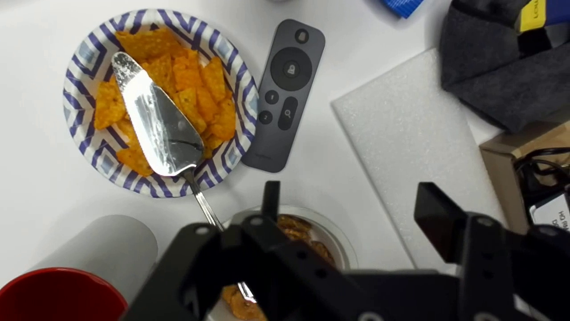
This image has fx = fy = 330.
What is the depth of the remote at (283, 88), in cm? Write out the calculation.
True size ~ 14.1 cm
Edge pixels: (258, 169), (304, 24)
Size in the image = sqrt((304 - 258)**2 + (169 - 24)**2) = 152 px
Depth = focal length * true size / size in the image = 330 * 14.1 / 152 = 30.6 cm
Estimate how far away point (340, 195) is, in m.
0.340
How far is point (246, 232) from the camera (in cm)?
11.5
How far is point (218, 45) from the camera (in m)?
0.264
